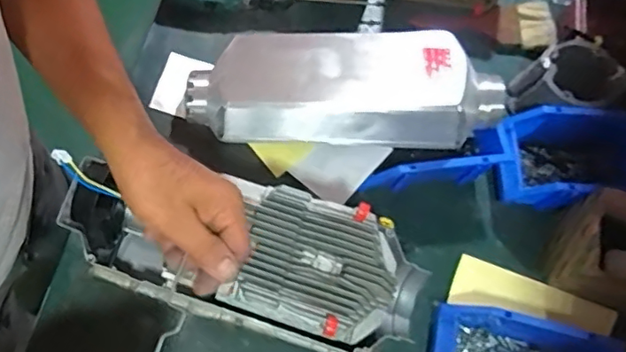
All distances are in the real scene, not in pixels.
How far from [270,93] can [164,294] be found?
276 mm

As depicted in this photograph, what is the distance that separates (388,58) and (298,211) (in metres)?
0.271

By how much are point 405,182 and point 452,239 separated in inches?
4.13

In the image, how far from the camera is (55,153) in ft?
1.735

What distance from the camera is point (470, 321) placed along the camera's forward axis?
0.736 metres

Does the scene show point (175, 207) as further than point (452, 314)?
No

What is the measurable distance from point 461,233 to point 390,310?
19.8cm

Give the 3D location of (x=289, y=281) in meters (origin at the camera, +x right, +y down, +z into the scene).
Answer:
(-0.026, 0.103, 0.550)

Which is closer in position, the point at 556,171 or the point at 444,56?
the point at 444,56

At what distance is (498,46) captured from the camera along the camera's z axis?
90.5 centimetres

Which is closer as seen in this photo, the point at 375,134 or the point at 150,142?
the point at 150,142

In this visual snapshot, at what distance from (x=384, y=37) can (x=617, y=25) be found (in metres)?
0.343

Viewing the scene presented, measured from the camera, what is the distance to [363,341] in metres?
0.585

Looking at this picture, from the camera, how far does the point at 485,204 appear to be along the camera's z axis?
824 mm

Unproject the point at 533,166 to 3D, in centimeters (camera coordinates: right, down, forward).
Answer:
(28.3, -1.0, 84.3)

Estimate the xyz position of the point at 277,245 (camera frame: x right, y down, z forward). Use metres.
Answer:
(-0.038, 0.069, 0.558)

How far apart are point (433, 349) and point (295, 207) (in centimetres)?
25.4

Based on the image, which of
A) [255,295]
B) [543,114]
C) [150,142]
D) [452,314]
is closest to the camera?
[150,142]

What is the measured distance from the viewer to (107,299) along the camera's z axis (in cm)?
65.9

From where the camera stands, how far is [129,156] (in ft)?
1.304

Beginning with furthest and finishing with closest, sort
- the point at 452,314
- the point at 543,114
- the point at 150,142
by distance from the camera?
the point at 543,114 > the point at 452,314 > the point at 150,142

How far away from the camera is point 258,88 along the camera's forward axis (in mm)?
706

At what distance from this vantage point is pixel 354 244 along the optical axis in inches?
22.26
